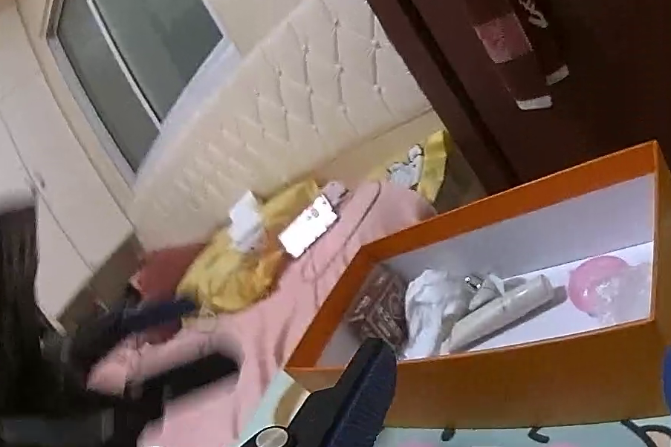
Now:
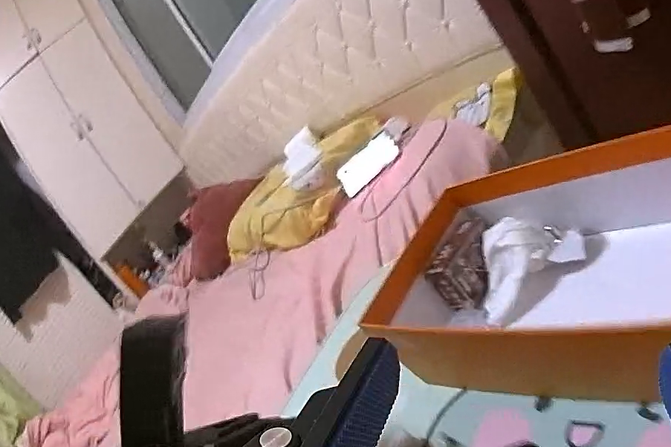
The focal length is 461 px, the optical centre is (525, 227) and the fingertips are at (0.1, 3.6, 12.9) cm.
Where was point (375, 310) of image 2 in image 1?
[300, 355]
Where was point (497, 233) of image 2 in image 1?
[411, 284]
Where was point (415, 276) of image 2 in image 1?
[336, 324]
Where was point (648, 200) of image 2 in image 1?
[540, 244]
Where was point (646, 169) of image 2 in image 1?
[536, 216]
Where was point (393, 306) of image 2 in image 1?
[317, 350]
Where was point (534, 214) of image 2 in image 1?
[444, 265]
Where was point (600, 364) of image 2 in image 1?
[498, 395]
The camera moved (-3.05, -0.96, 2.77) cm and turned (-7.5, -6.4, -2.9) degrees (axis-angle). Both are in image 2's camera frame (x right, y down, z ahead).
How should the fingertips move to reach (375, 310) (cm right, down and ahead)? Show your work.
In image 1: (300, 355)
Lens distortion: too large to triangulate
Estimated depth ≈ 26.5 cm
Right of the camera ≈ -9.1 cm
Down from the camera ≈ 5.0 cm
From the fingertips = (right, down, depth) - fingertips = (-9.1, 5.0, 26.5) - (0.1, 3.6, 12.9) = (-9.2, 1.4, 13.6) cm
Between the fingers? no
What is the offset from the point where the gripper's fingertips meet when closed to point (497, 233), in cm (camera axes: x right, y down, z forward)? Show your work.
In image 1: (411, 284)
Lens distortion: too large to triangulate
Estimated depth ≈ 30.9 cm
Right of the camera = (x - centre x) * depth / focal length = (497 - 525) * 30.9 / 461 = -1.9 cm
Down from the camera = (y - centre y) * depth / focal length = (233 - 227) * 30.9 / 461 = 0.4 cm
From the fingertips = (right, down, depth) - fingertips = (-1.9, 0.4, 30.9) - (0.1, 3.6, 12.9) = (-2.0, -3.2, 18.0) cm
Between the fingers? no
